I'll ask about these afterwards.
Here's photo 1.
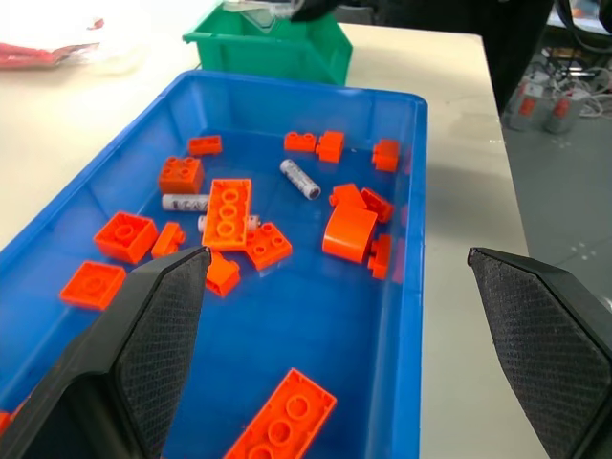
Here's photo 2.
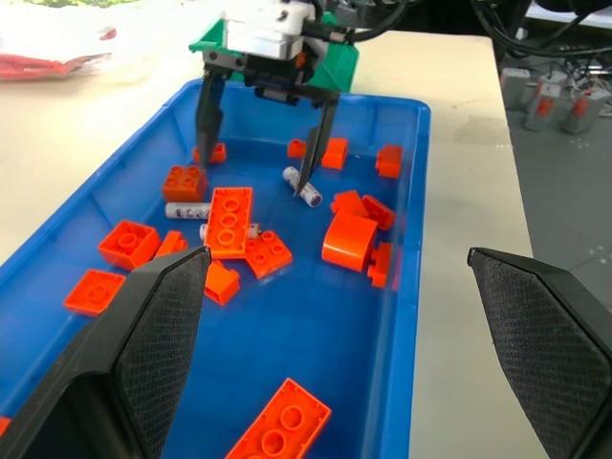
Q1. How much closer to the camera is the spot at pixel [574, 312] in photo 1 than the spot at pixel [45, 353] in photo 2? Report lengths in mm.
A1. 160

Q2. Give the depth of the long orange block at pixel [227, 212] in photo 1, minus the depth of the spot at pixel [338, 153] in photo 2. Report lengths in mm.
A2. -65

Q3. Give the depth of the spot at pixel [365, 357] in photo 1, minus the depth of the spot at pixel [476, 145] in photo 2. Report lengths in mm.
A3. -166

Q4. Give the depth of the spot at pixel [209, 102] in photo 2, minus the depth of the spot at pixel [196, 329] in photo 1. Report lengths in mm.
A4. 201

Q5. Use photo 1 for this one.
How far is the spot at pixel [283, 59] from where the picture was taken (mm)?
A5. 379

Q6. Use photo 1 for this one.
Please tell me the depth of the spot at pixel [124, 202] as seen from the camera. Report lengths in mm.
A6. 277

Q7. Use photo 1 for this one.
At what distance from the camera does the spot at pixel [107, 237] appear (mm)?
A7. 255

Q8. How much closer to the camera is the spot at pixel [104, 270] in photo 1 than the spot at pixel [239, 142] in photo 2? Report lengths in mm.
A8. 127

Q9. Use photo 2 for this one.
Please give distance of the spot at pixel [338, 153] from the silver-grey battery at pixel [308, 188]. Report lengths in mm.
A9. 53

